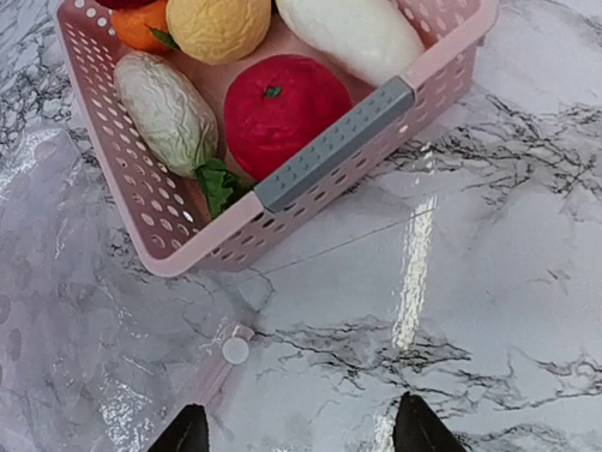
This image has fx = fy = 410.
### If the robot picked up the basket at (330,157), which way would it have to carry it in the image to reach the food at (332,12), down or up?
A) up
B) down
A

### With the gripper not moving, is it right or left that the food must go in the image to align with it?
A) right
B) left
B

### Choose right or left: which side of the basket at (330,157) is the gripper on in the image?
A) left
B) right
A

